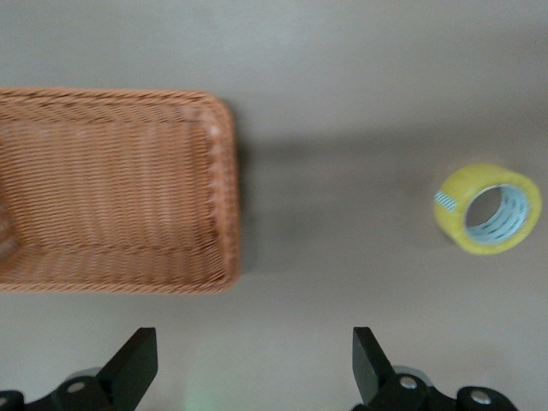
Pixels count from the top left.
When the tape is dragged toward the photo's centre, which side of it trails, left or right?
right

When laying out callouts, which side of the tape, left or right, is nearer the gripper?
left

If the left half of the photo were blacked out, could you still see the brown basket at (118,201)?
no

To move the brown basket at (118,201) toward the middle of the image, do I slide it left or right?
right

